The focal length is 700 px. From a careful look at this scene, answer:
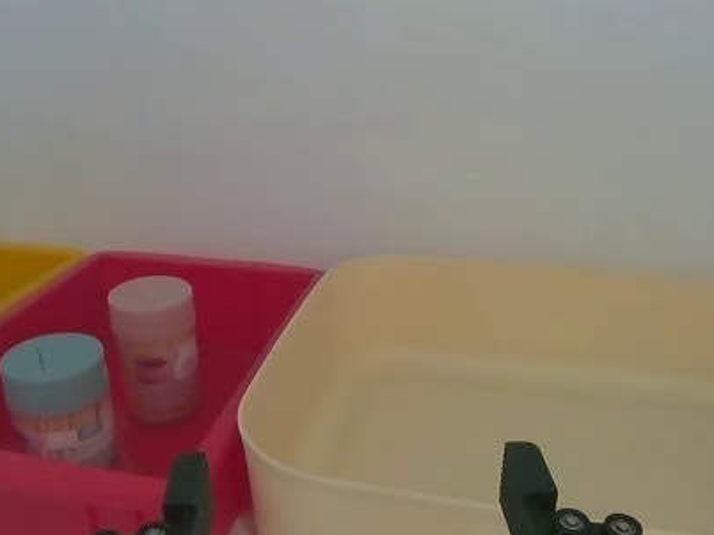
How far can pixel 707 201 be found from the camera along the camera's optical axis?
1.582ft

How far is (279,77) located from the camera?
0.50 m

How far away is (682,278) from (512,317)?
11.1 centimetres

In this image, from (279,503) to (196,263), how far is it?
246mm

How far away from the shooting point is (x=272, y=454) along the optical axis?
35.4 centimetres

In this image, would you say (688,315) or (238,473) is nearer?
(238,473)

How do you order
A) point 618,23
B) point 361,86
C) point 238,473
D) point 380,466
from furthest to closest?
point 361,86 → point 618,23 → point 380,466 → point 238,473

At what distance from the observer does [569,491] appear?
1.248 feet

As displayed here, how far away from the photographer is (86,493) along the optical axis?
0.27 metres

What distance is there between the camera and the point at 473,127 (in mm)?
492

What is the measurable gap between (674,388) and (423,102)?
257mm

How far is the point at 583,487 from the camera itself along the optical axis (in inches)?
15.05

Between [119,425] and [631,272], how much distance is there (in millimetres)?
345

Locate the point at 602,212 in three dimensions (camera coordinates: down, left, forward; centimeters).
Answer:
(-3.8, -17.0, 49.7)

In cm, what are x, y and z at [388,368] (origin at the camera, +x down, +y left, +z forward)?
(7.2, -2.2, 49.4)

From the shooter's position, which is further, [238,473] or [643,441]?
[643,441]

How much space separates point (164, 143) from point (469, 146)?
0.750 ft

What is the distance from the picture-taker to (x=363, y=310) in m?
0.49

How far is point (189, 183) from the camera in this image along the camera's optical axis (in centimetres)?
54.3

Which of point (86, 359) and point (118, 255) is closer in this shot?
point (86, 359)

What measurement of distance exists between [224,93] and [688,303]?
350mm

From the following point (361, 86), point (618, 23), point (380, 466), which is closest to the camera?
point (380, 466)

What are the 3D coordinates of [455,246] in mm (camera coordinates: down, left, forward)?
(-15, -72, 523)
